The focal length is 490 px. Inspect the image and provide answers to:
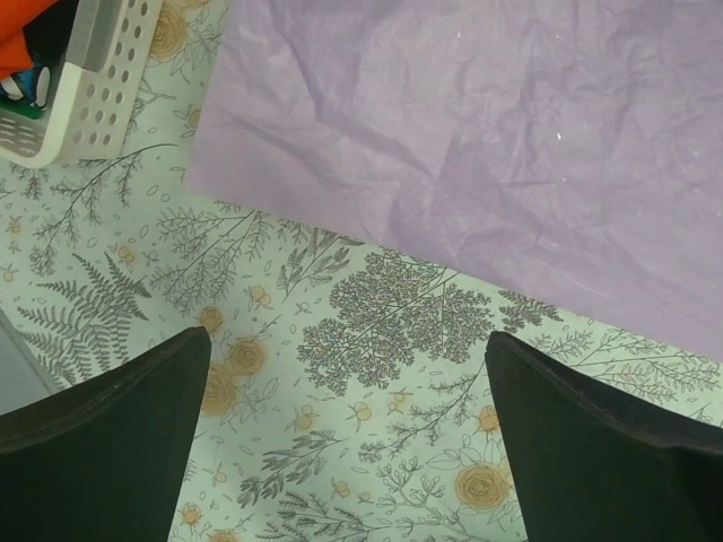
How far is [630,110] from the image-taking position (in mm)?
305

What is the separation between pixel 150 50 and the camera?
1.109 feet

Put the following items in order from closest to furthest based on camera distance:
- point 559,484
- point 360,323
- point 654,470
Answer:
point 654,470 < point 559,484 < point 360,323

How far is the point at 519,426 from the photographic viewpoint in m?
0.120

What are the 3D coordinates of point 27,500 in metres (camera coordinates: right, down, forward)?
(-0.046, 0.032, 0.065)

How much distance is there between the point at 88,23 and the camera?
259mm

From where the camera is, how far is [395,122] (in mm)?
325

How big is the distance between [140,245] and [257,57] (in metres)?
0.168

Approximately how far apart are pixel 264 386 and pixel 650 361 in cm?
27.7

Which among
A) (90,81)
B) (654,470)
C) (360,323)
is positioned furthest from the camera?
(360,323)

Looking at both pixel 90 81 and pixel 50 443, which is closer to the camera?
pixel 50 443

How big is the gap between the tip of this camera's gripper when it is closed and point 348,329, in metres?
0.208

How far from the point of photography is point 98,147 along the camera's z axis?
1.066ft

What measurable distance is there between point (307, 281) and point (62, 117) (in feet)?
0.591

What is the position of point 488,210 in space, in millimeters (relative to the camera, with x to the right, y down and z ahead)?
(85, -41, 328)

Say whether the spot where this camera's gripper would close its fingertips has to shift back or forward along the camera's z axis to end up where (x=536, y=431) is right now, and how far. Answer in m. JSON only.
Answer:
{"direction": "back", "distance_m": 0.040}

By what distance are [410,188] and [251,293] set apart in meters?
0.140

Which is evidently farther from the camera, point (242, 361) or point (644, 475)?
point (242, 361)

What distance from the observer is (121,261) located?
37.1 centimetres

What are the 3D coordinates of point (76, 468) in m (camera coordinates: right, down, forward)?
(-0.046, 0.032, 0.077)

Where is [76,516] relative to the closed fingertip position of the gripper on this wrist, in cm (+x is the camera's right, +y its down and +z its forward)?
(-4.3, 2.0, -7.2)

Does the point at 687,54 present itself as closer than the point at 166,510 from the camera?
No

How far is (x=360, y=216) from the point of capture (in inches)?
13.25

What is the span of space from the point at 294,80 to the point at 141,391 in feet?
0.828

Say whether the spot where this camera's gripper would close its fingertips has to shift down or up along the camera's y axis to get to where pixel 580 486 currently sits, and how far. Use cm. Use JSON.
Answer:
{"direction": "down", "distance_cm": 1.9}

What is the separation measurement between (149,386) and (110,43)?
26.0 centimetres

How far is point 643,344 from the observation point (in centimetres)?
33.0
